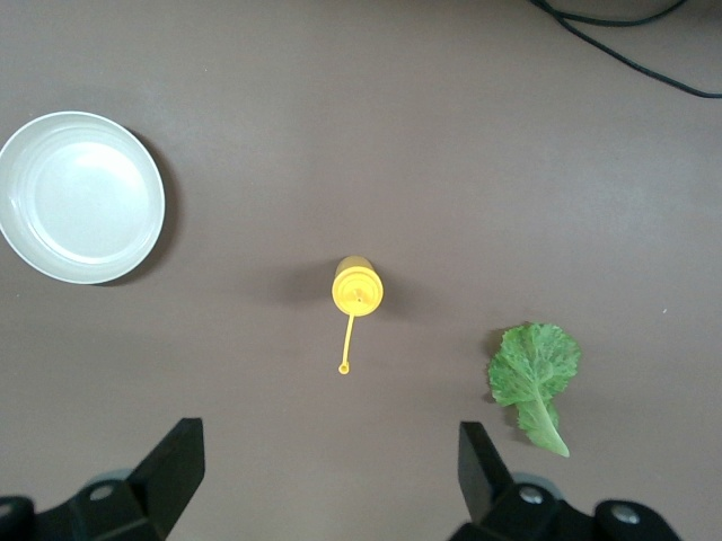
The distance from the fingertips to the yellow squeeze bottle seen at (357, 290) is 23.9 cm.
